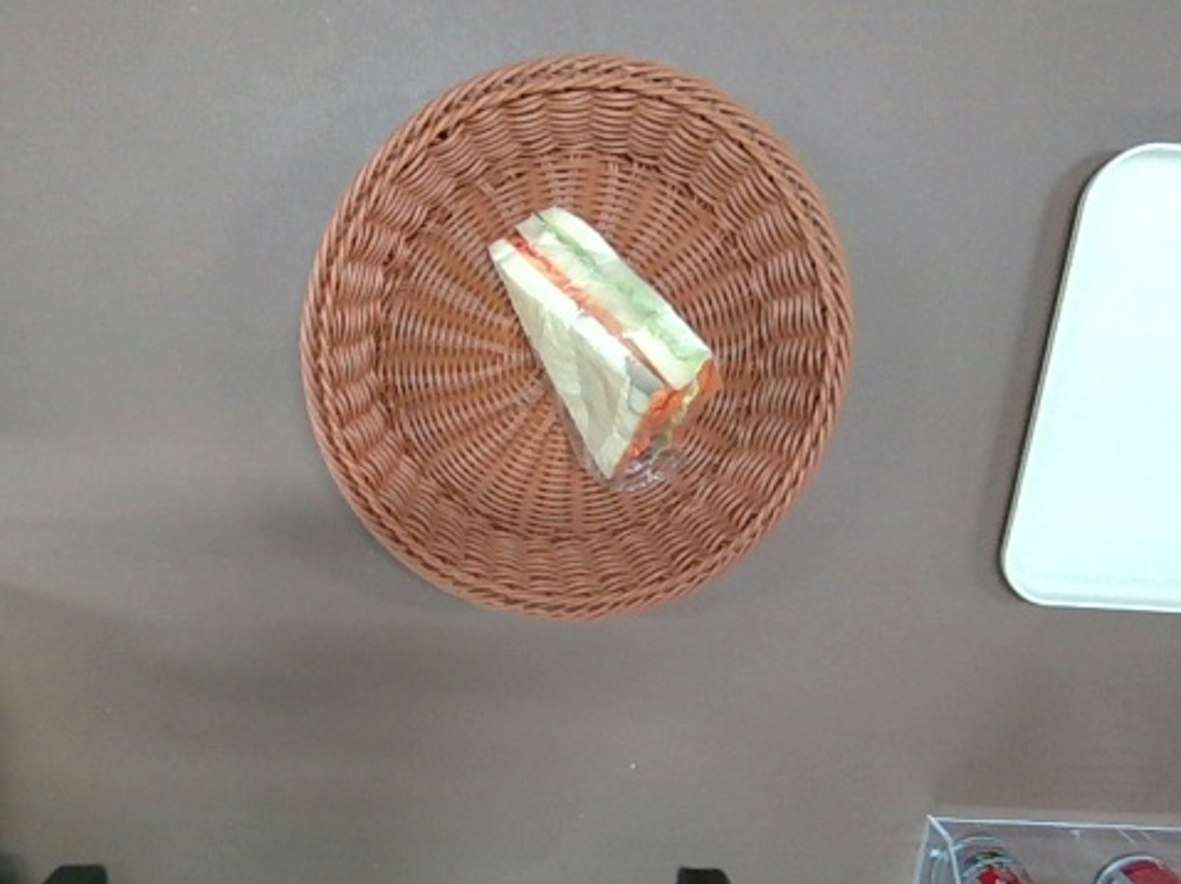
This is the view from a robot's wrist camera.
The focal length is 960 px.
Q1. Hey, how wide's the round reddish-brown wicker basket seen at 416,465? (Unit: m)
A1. About 0.292 meters, judging by the image.

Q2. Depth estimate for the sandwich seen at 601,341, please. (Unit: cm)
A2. It's 45.2 centimeters away.

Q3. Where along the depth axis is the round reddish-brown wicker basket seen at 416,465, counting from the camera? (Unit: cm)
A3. Somewhere near 56.7 centimeters.

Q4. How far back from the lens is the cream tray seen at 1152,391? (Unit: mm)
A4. That's 559 millimeters.

